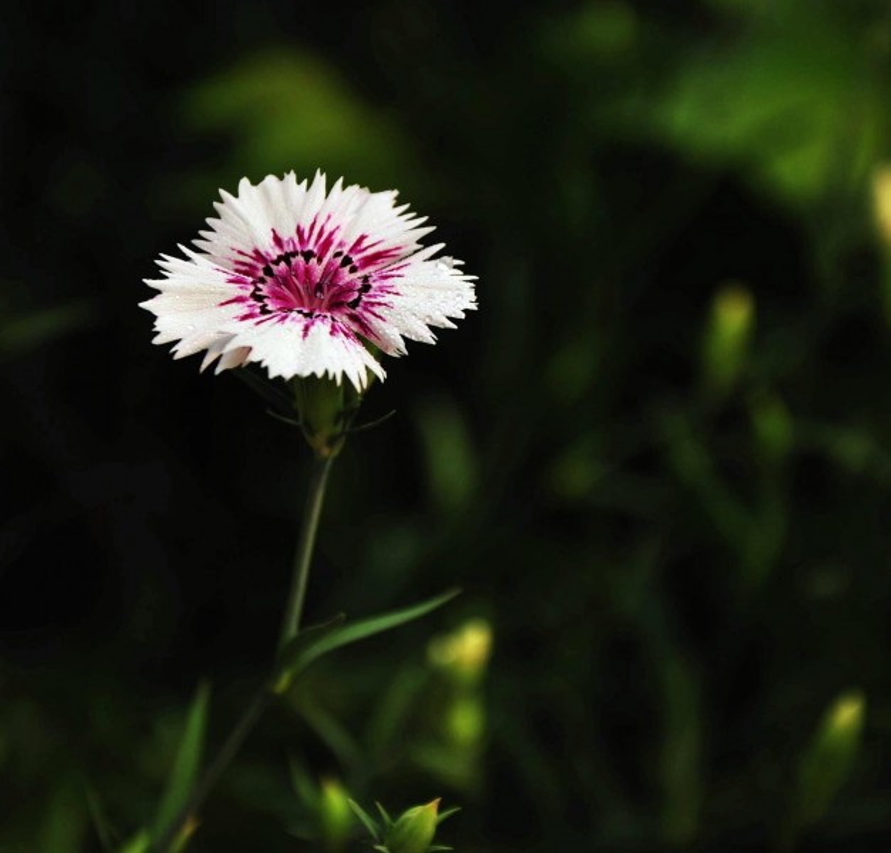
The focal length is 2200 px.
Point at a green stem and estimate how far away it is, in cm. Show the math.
Pixel: (286, 634)
Edge pixels: (166, 850), (331, 455)
Size in pixels = √((331 − 166)² + (850 − 455)²) = 428 px
Physical size ≈ 4.0 cm
Depth = focal length × physical size / size in pixels = 2200 × 4.0 / 428 = 20.6 cm
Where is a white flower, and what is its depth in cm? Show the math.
Pixel: (307, 280)
Edge pixels: (142, 303), (472, 277)
Size in pixels = √((472 − 142)² + (303 − 277)²) = 331 px
Physical size ≈ 2.9 cm
Depth = focal length × physical size / size in pixels = 2200 × 2.9 / 331 = 19.3 cm
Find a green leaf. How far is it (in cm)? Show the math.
Pixel: (367, 629)
Edge pixels: (293, 663), (459, 590)
Size in pixels = √((459 − 293)² + (663 − 590)²) = 181 px
Physical size ≈ 1.7 cm
Depth = focal length × physical size / size in pixels = 2200 × 1.7 / 181 = 20.7 cm
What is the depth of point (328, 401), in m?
0.196
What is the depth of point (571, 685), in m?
0.313
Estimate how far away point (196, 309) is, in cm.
18.8
